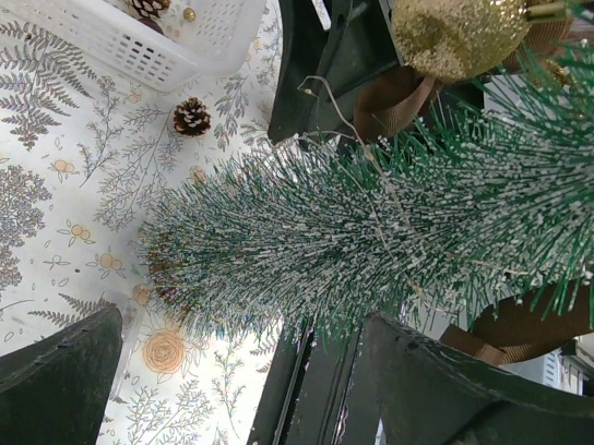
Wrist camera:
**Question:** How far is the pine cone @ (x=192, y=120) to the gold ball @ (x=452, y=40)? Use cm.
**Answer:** 33.5 cm

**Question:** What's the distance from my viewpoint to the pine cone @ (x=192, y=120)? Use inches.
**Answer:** 16.6 in

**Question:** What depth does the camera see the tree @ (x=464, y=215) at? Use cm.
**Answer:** 13.7 cm

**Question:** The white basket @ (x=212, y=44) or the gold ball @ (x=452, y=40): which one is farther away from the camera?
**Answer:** The white basket

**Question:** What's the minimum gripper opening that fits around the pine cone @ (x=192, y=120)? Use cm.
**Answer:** 3.6 cm

